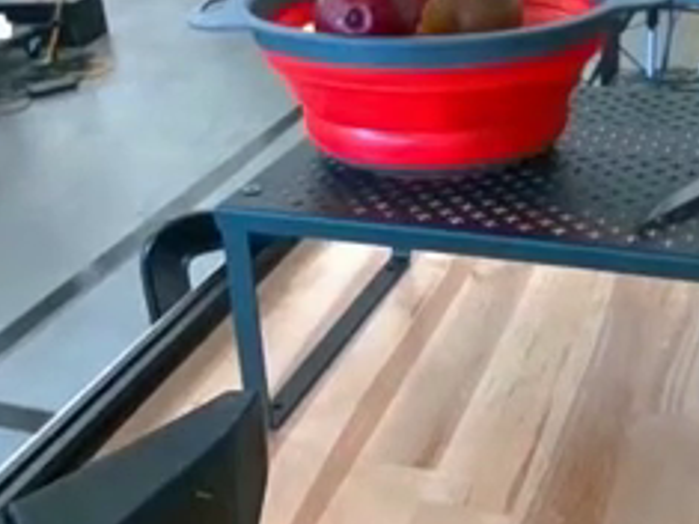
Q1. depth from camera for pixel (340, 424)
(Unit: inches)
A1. The depth of pixel (340, 424) is 21.1 inches.

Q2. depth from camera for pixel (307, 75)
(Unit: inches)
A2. The camera sees pixel (307, 75) at a depth of 18.0 inches.

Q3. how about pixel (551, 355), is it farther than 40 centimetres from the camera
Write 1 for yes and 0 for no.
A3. 1

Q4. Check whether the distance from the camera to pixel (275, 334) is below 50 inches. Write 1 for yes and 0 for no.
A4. 1

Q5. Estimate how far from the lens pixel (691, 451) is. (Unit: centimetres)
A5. From the viewpoint of this photo, pixel (691, 451) is 47.8 centimetres away.

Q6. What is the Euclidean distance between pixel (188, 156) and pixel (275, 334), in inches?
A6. The vector from pixel (188, 156) to pixel (275, 334) has a length of 106.3 inches.

